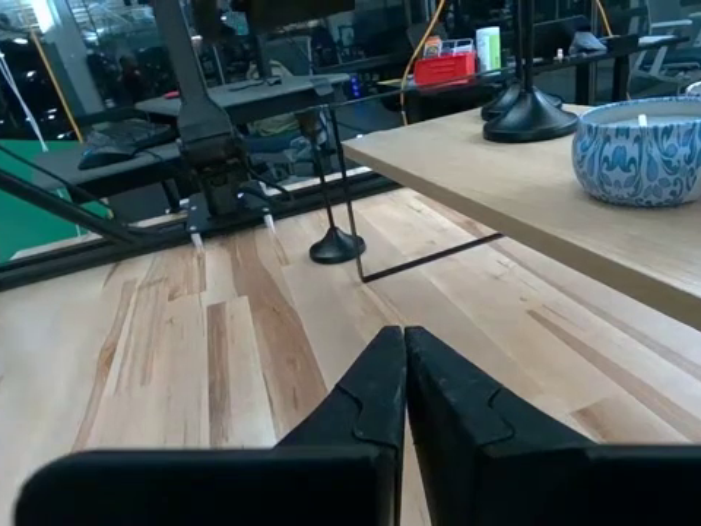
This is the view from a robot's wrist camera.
Please tell me the depth of the spot at pixel (630, 117) as seen from the camera. Report lengths in millimeters.
221

How far off is the spot at pixel (269, 477) from whoever took this picture? Report lengths in millimeters.
35

What's the depth to the spot at pixel (56, 133)? Report lengths in millimeters.
3351

What's the depth to the spot at pixel (67, 86)? Report lengths in millimeters.
3283

Tell me the distance between the camera and the spot at pixel (148, 352). Report lengths in millimeters.
448

Work out how far the spot at pixel (358, 329) is from the camera's viewpoint. Report lengths in millimeters.
421

